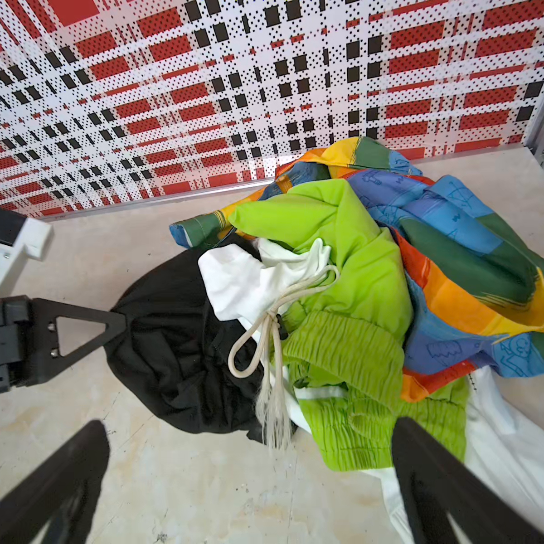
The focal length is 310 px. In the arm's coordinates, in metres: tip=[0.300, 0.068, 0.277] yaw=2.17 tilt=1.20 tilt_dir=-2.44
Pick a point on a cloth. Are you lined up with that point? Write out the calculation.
Cloth: at (346, 325)
Where the gripper would land if lowered vertically: (323, 513)
Gap right in the image ≈ 0.047 m
Gap up in the image ≈ 0.100 m
Image right, in the arm's axes = (cos(yaw), sin(yaw)) = (cos(2.17), sin(2.17)) = (-0.564, 0.826)
Image up, in the arm's axes = (-sin(yaw), cos(yaw)) = (-0.826, -0.564)
Move = gap right × image right + gap up × image up = 0.047 × (-0.564, 0.826) + 0.100 × (-0.826, -0.564) = (-0.109, -0.018) m
Goal = tip + move = (0.300, 0.068) + (-0.109, -0.018) = (0.191, 0.050) m
Length of the move = √((-0.109)² + (-0.018)²) = 0.110 m
Lined up (within 0.02 m)? 0.110 ≥ 0.02, so no
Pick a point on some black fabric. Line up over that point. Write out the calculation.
Black fabric: at (167, 356)
Where the gripper would land if lowered vertically: (323, 513)
Gap right in the image ≈ -0.127 m
Gap up in the image ≈ 0.114 m
Image right, in the arm's axes = (cos(yaw), sin(yaw)) = (cos(2.17), sin(2.17)) = (-0.564, 0.826)
Image up, in the arm's axes = (-sin(yaw), cos(yaw)) = (-0.826, -0.564)
Move = gap right × image right + gap up × image up = -0.127 × (-0.564, 0.826) + 0.114 × (-0.826, -0.564) = (-0.023, -0.169) m
Goal = tip + move = (0.300, 0.068) + (-0.023, -0.169) = (0.277, -0.101) m
Length of the move = √((-0.023)² + (-0.169)²) = 0.171 m
Lined up to begin with (within 0.02 m)? 0.171 ≥ 0.02, so no
